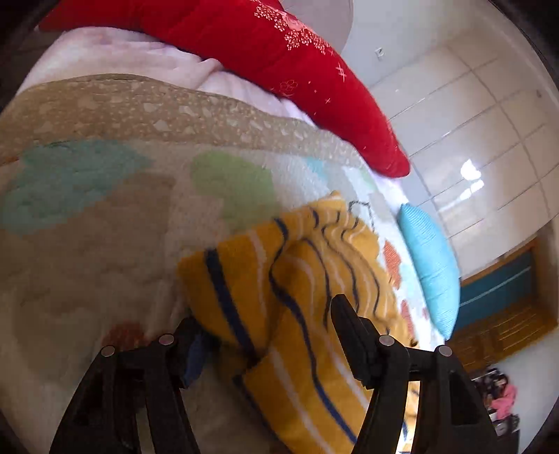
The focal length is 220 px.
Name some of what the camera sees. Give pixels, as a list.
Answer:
- yellow garment (297, 297)

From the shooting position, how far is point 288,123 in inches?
11.93

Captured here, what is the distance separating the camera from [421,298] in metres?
0.450

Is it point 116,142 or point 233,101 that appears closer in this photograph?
point 116,142

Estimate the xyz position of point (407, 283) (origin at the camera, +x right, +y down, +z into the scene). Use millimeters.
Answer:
(296, 97, 413)

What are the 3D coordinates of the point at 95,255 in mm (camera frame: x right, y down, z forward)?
(-83, 7, 73)

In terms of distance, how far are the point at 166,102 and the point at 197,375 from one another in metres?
0.206

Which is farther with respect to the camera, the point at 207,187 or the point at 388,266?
the point at 388,266

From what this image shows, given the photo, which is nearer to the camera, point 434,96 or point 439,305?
point 439,305

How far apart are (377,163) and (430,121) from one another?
156.8cm

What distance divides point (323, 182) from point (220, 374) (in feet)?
0.909

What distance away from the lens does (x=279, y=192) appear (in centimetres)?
20.8

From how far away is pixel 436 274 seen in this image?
0.472 m

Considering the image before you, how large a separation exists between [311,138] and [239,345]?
349 mm

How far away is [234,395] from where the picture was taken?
0.090 meters

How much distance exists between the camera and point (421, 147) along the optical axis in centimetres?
156.0

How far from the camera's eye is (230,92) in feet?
0.786

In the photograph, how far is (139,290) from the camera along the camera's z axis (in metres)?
0.085
